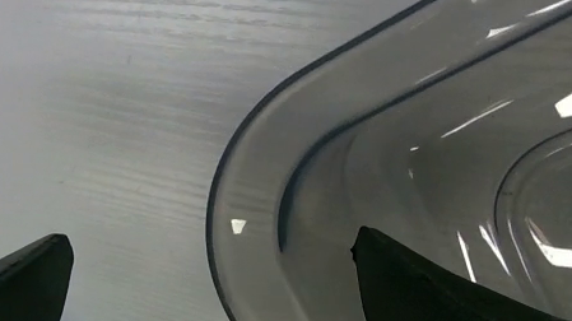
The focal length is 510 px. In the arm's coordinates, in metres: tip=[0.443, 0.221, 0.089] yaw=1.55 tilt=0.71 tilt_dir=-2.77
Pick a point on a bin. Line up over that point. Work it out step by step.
Bin: pixel (250, 192)
Where the gripper would land: (258, 196)
Gap right in the picture ≈ -0.004 m
Gap up in the picture ≈ 0.001 m
Picture right, in the arm's axes = (cos(yaw), sin(yaw)) = (cos(1.55), sin(1.55)) = (0.021, 1.000)
Picture up, in the arm's axes = (-sin(yaw), cos(yaw)) = (-1.000, 0.021)
Move = gap right × picture right + gap up × picture up = -0.004 × (0.021, 1.000) + 0.001 × (-1.000, 0.021) = (-0.001, -0.004) m
Goal = tip + move = (0.443, 0.221) + (-0.001, -0.004) = (0.442, 0.217) m
Distance to move = √((-0.001)² + (-0.004)²) = 0.004 m
Lined up before the move (within 0.02 m)? 0.004 < 0.02, so yes
